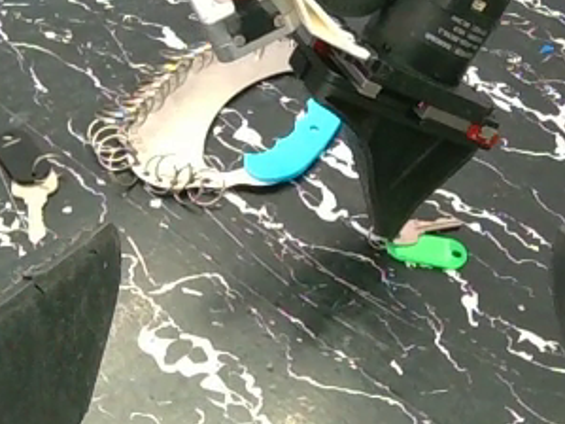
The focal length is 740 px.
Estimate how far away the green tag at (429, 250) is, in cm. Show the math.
Actual span ≈ 4.6 cm
Opposite edges: (390, 246), (467, 255)
Span in pixels = √((467 − 390)² + (255 − 246)²) = 78 px
Depth = focal length × actual span / span in pixels = 740 × 4.6 / 78 = 43.6 cm
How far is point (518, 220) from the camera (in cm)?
47.1
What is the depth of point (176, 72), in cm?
50.8
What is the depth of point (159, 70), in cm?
51.2
